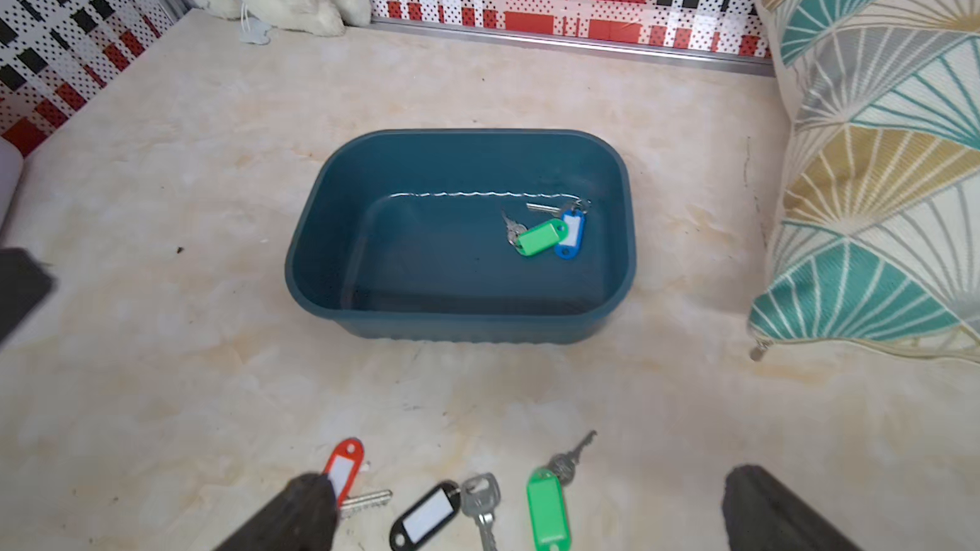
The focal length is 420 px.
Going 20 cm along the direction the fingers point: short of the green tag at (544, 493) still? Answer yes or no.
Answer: No.
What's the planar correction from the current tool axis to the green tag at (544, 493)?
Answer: You'd move 0.011 m right and 0.159 m down.
